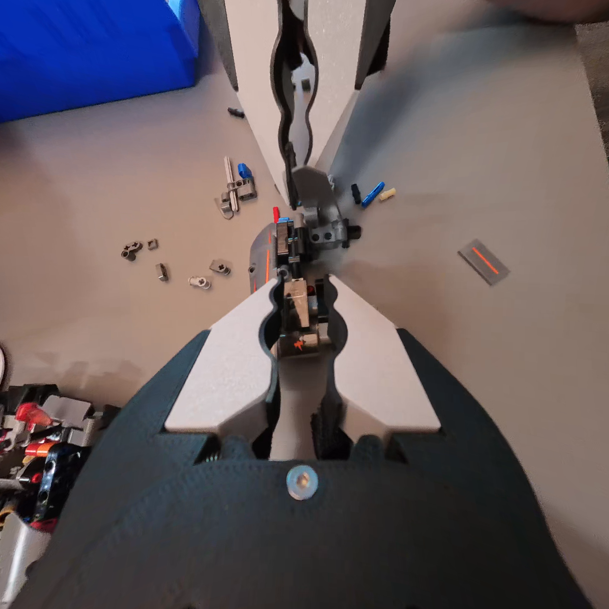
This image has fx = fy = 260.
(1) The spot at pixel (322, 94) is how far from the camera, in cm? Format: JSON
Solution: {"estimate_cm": 12.6}
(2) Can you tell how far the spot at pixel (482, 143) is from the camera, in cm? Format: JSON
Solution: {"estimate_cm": 20.4}
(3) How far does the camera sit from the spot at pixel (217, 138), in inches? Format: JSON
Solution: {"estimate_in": 9.4}
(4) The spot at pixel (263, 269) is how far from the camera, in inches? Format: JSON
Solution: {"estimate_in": 6.9}
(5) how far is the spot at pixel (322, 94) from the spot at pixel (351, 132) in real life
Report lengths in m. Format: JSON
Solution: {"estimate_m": 0.111}
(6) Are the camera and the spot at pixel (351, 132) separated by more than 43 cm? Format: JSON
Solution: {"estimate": false}
